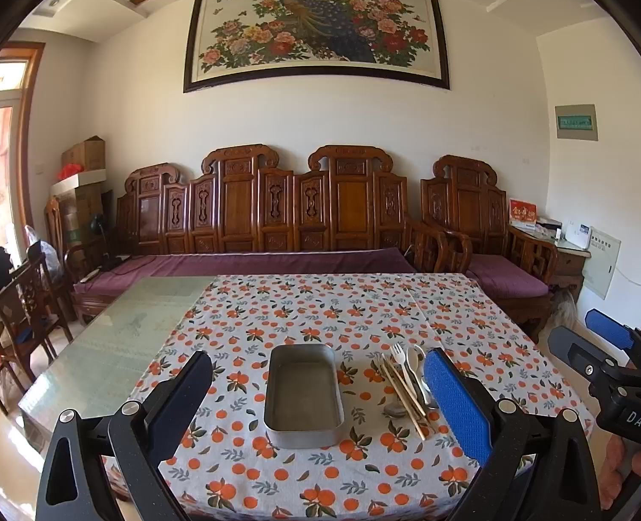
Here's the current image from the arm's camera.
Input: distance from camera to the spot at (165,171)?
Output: I'd estimate 1.51m.
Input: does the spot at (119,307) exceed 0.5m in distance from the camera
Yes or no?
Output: yes
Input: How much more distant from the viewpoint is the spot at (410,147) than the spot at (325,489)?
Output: That's about 1.25m.
